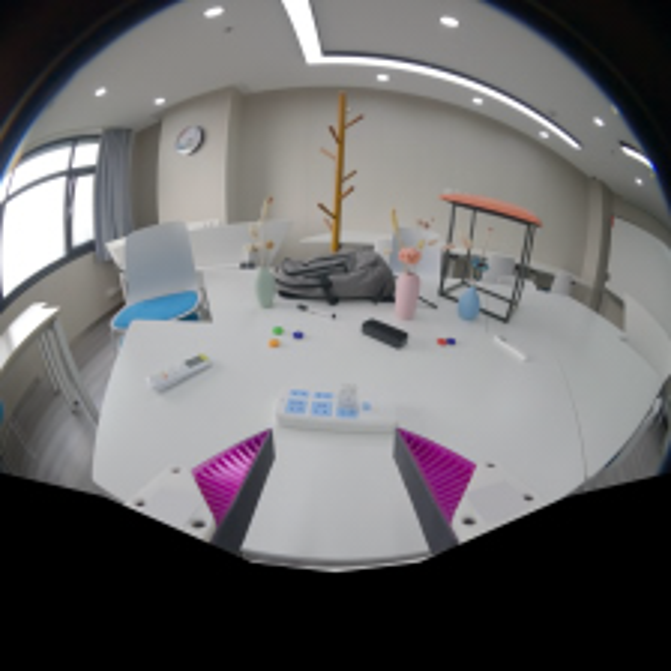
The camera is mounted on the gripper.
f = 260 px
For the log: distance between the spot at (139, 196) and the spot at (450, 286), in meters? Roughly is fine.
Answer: 3.99 m
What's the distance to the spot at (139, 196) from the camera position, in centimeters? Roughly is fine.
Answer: 247 cm
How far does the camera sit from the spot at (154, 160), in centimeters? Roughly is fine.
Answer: 224 cm
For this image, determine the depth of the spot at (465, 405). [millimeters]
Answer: 503 mm
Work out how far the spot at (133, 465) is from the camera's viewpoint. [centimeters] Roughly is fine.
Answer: 30 cm
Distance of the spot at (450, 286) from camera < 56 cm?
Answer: No
